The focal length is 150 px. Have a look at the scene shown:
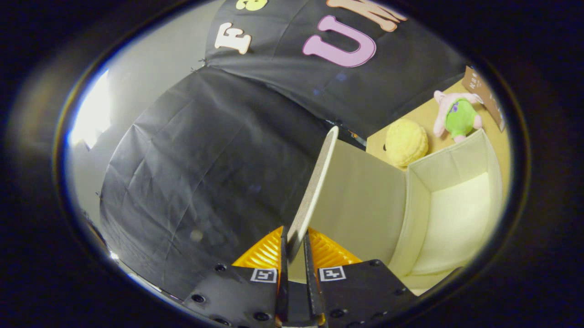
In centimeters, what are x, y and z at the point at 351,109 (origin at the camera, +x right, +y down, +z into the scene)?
(29.9, -37.2, 70.4)

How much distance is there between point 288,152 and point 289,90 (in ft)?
1.45

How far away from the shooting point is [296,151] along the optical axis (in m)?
0.70

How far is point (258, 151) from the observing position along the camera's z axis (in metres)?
0.64

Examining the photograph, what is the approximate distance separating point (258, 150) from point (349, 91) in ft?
1.82

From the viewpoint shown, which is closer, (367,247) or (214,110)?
(367,247)

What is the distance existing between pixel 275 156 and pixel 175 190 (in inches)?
18.84

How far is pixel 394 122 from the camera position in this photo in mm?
452

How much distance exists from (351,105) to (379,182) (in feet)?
2.15

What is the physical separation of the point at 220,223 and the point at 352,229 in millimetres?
514

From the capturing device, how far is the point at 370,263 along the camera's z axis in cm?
6.2

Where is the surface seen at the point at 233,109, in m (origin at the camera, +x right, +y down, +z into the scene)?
(-0.319, -0.357, 0.662)

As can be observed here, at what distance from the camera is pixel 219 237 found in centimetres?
47.5

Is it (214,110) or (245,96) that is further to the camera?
(245,96)

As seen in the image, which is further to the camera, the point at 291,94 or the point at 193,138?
the point at 291,94

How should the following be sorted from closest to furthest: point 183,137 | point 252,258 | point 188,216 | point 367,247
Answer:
point 252,258 < point 367,247 < point 188,216 < point 183,137

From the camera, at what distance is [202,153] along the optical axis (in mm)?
554

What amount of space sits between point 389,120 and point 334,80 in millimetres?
370

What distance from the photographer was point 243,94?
0.72 meters

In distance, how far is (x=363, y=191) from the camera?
0.19 metres

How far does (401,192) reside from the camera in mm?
213

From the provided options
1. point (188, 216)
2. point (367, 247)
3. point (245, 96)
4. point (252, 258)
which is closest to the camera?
point (252, 258)

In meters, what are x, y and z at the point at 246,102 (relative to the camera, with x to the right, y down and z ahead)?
(-0.267, -0.419, 0.701)
